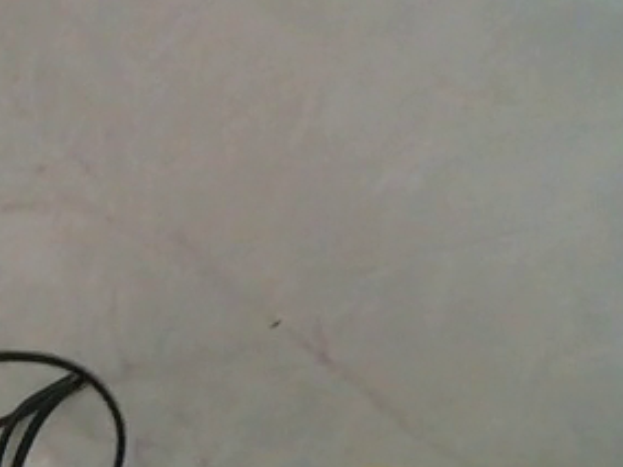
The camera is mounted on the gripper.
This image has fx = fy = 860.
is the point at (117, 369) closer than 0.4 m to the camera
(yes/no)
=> Yes
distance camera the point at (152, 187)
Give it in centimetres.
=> I'd say 17.3 cm.
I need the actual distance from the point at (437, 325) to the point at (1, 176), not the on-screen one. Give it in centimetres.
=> My estimate is 10.0 cm.
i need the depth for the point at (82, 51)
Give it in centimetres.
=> 18.6 cm or so.
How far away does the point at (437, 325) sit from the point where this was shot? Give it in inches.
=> That's 5.9 in.
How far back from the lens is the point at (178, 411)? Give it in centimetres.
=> Depth: 16.0 cm.
